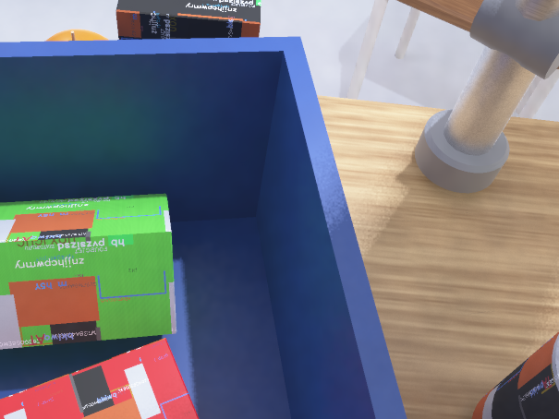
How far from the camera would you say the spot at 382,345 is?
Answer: 262mm
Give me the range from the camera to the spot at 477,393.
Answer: 437mm
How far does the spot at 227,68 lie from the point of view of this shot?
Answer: 368mm
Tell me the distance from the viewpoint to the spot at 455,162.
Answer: 518mm
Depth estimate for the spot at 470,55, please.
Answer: 1940mm
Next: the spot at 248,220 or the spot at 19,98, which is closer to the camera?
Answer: the spot at 19,98
